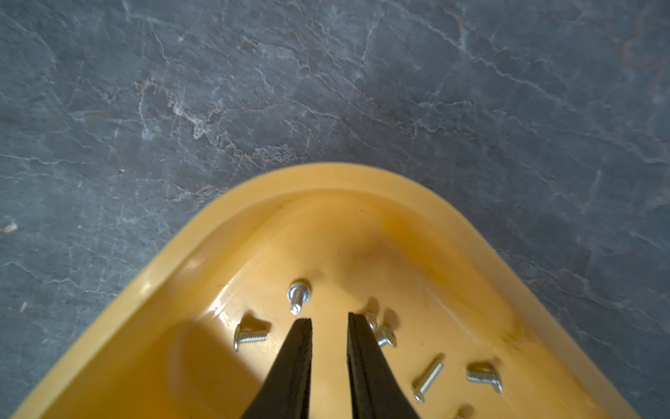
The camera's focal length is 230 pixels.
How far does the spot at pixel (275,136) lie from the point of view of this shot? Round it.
Somewhere near 12 cm.
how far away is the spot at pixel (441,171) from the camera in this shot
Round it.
Roughly 12 cm from the viewpoint.
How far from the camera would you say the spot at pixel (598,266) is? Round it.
13 cm or so.
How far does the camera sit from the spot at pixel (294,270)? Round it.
Looks like 12 cm.
